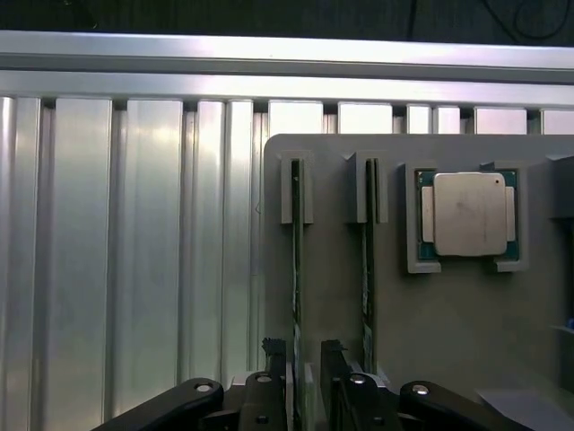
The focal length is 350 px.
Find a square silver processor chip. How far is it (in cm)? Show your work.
Pixel: (469, 201)
Opposite edges: (469, 172), (469, 256)
Apparent size = 256 - 172 = 84 px
Physical size ~ 4.3 cm
Depth = focal length * physical size / apparent size = 350 * 4.3 / 84 = 17.9 cm
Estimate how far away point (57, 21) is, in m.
1.03
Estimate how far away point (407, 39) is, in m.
1.07
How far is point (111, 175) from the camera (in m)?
0.20
